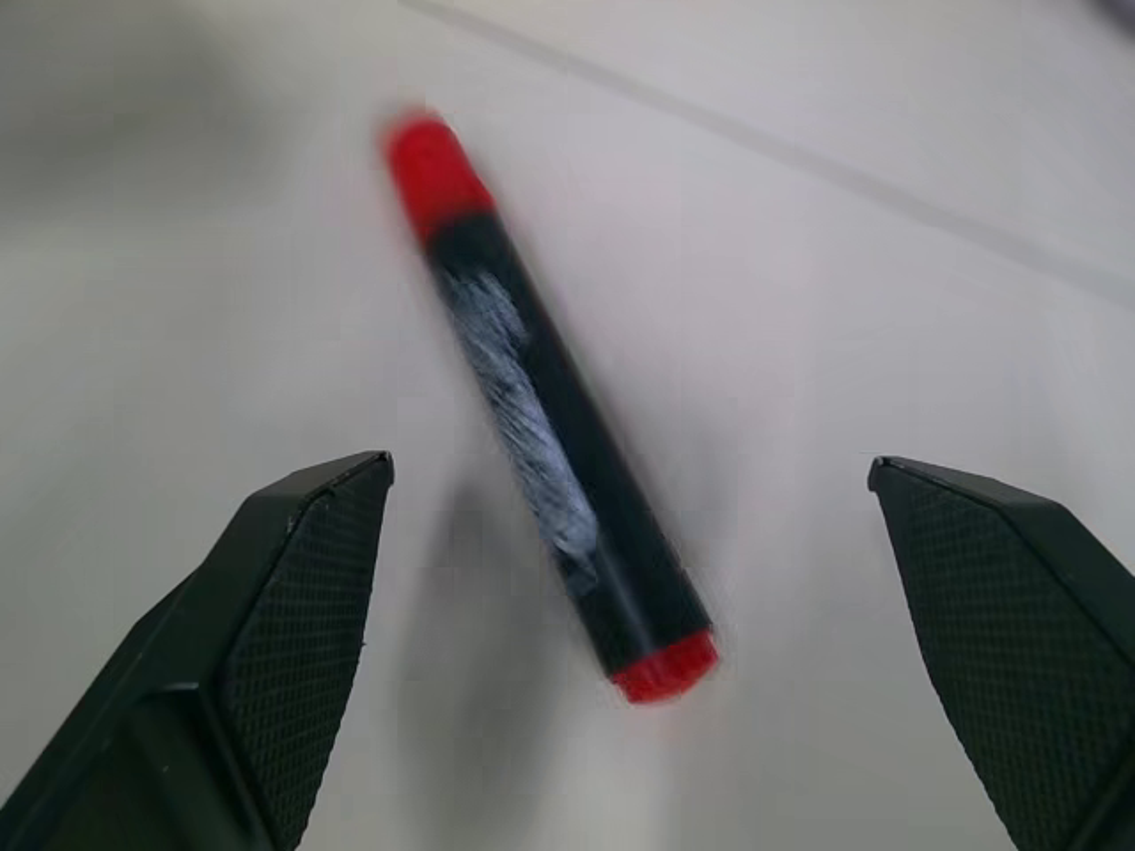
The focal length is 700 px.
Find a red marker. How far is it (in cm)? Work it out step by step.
Location: (540, 426)
Endpoints: (496, 428), (583, 385)
Apparent span = sqrt((583 - 496)^2 + (428 - 385)^2) = 97 px
Actual span: about 1.7 cm
Depth = focal length * actual span / apparent span = 700 * 1.7 / 97 = 12.3 cm
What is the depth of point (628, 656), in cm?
10.9
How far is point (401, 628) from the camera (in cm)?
11.3
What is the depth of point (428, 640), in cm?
11.3
